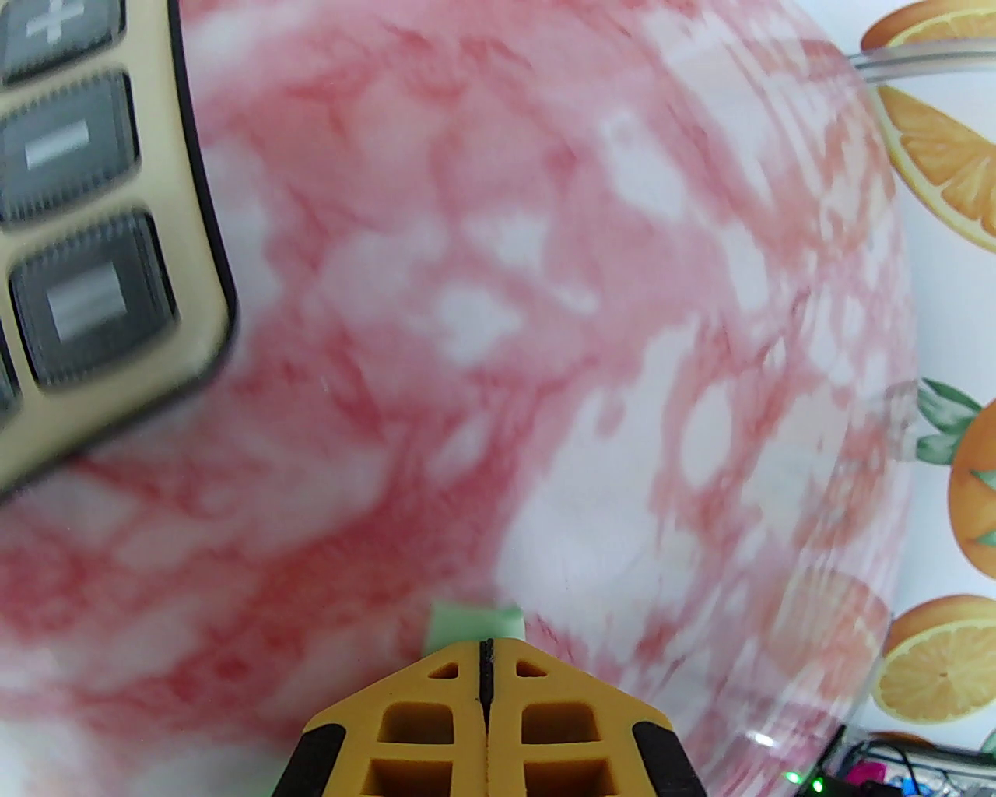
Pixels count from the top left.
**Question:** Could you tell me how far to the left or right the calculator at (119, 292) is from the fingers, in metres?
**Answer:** Left: 0.034 metres

